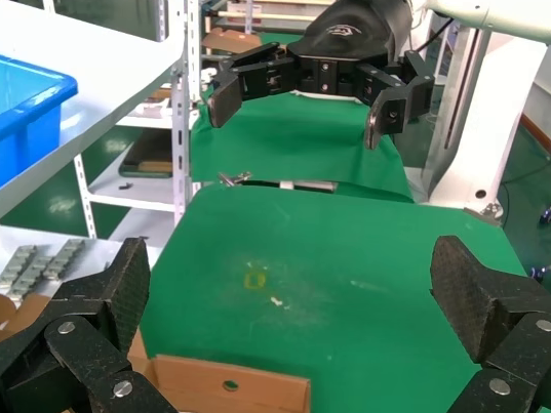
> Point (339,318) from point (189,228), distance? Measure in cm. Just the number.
30.9
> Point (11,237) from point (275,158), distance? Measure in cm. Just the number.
77.1
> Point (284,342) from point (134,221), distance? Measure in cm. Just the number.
144.9
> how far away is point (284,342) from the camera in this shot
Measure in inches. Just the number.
23.2
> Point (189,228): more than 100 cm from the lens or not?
no
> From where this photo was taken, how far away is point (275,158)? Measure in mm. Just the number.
1402
